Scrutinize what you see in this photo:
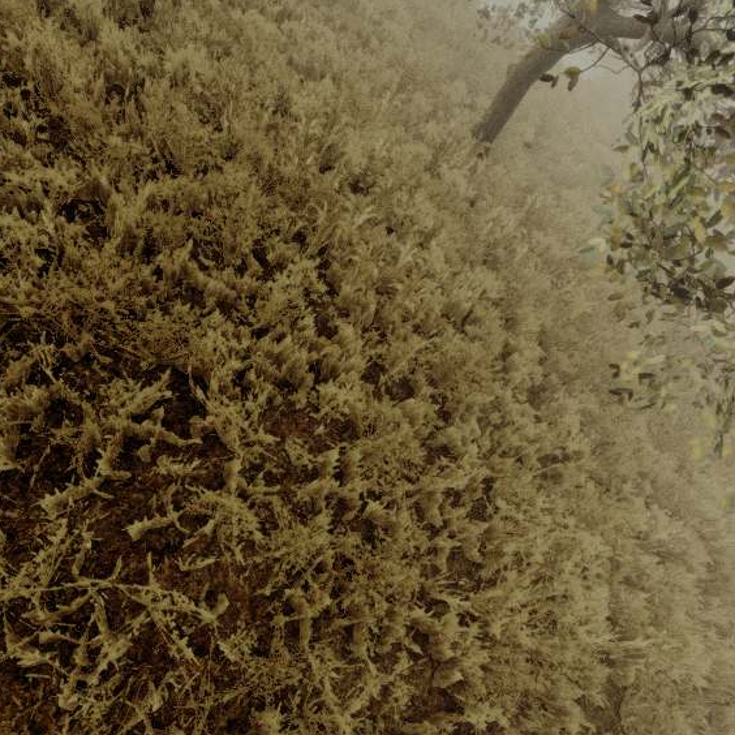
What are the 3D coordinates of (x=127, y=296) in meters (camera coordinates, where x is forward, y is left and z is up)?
(3.34, 1.87, 0.55)

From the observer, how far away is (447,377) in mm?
4434

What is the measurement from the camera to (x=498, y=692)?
292cm

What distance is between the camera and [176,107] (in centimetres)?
404

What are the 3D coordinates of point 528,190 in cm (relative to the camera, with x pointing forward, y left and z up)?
(779, -306, 333)

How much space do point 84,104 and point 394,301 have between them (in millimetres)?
3044

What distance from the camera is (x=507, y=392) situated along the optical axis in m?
4.83

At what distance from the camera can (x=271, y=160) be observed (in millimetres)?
4245

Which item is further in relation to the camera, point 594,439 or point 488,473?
point 594,439

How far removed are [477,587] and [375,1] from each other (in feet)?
31.4

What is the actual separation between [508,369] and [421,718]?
371 centimetres

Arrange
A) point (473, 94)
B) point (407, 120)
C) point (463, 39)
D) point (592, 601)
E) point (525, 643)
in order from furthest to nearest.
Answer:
1. point (463, 39)
2. point (473, 94)
3. point (407, 120)
4. point (592, 601)
5. point (525, 643)

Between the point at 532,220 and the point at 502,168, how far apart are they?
111 centimetres

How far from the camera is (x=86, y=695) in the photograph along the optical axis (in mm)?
2329

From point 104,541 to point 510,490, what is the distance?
10.7 ft

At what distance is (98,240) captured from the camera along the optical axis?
365 centimetres

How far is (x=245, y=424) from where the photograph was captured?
2.80m

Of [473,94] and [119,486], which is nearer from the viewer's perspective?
[119,486]

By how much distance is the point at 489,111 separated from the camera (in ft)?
21.9

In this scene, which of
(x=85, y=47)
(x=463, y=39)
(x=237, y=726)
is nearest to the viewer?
(x=237, y=726)

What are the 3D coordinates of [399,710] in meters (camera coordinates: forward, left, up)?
(2.94, -0.24, -2.45)

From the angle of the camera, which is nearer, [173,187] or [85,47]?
[173,187]

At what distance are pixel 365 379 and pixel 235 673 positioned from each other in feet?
8.28
